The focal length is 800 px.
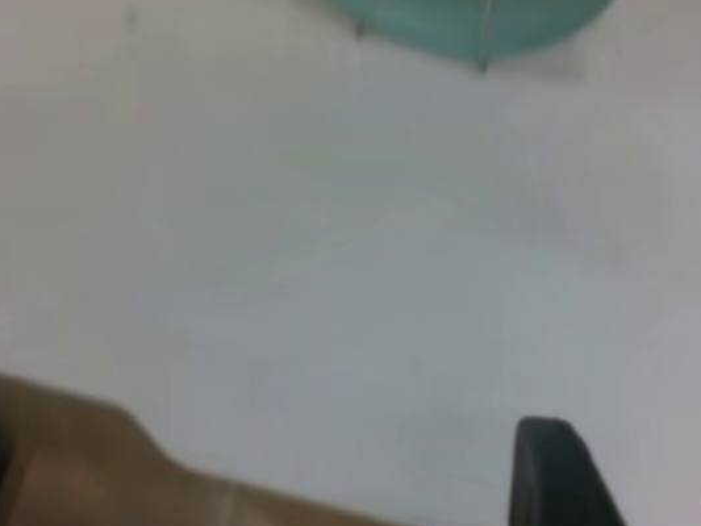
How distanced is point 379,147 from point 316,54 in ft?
0.258

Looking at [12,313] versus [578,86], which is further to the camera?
[578,86]

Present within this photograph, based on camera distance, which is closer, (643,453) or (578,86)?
(643,453)

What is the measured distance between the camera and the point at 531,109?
0.533 meters

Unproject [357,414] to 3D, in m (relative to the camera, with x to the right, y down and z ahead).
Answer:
(0.004, 0.090, 0.471)

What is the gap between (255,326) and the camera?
0.484m

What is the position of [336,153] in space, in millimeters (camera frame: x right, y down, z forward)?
(-9, -71, 519)

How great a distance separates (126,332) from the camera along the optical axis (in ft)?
1.575

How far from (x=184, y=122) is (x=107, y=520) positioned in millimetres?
870

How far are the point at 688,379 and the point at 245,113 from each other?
1.048ft

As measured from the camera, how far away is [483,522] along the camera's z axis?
45.6 cm

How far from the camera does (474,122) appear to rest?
0.529 meters

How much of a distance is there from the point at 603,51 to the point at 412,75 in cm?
12.9

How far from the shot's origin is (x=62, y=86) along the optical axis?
1.719 feet

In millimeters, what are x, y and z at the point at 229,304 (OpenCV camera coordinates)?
(-74, 25, 488)

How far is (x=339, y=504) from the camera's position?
17.94 inches

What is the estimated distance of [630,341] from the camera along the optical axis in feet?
1.612

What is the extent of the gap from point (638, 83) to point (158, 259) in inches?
13.11

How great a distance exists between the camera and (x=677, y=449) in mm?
473

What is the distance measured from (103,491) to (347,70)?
0.906 metres
